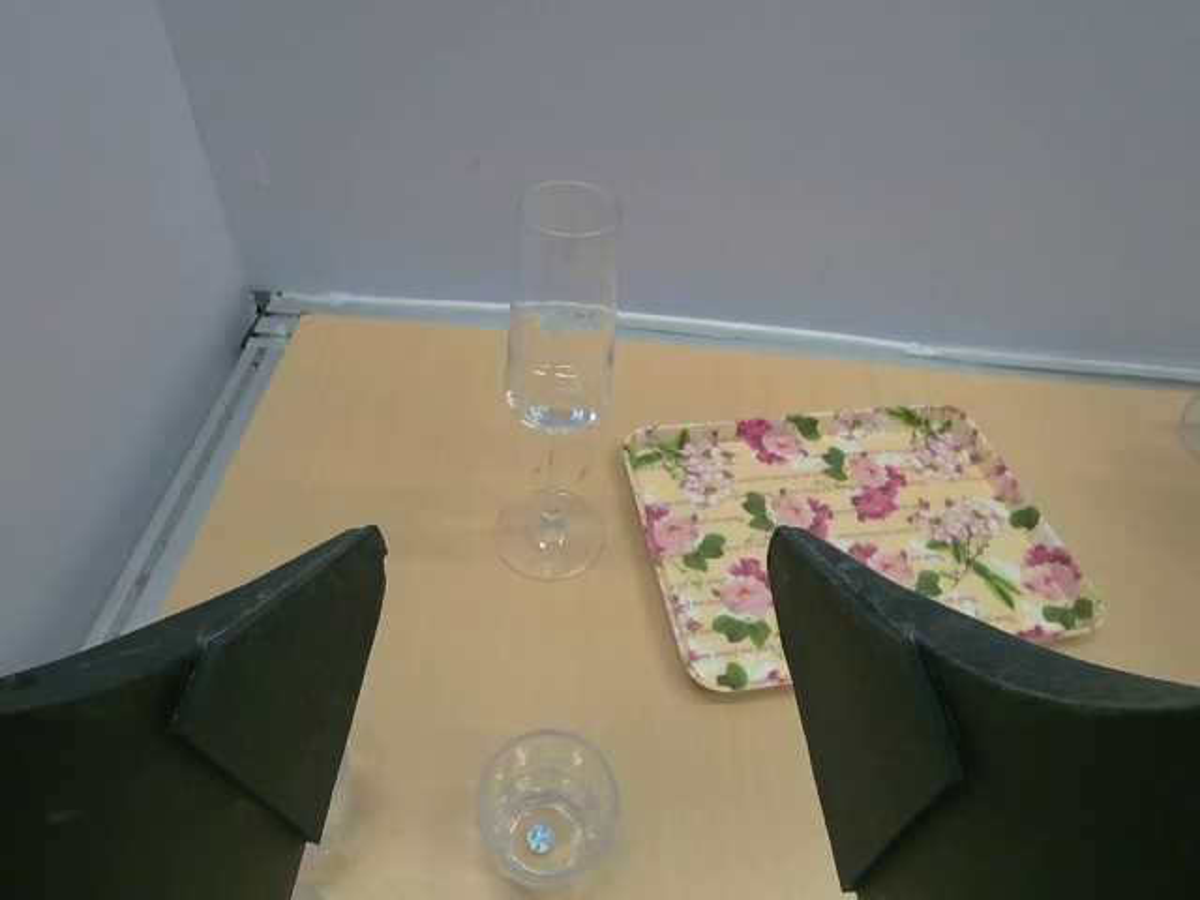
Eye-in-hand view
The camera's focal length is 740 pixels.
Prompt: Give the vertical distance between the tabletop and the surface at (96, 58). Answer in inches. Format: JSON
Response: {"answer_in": 8.6}

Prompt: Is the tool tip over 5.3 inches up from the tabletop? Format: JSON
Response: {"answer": true}

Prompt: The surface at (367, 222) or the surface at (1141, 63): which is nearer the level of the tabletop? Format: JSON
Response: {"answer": "surface at (367, 222)"}

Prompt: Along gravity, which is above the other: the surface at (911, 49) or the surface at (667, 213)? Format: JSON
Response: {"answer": "surface at (911, 49)"}

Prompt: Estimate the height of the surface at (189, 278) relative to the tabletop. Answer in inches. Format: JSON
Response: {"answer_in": 2.3}

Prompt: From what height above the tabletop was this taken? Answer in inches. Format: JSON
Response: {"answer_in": 16.1}

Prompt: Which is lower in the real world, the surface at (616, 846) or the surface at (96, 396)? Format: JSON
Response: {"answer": "surface at (616, 846)"}

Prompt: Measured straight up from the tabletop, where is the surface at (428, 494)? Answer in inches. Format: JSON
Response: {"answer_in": 0.0}

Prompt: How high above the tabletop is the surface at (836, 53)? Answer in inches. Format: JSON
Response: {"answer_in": 9.3}

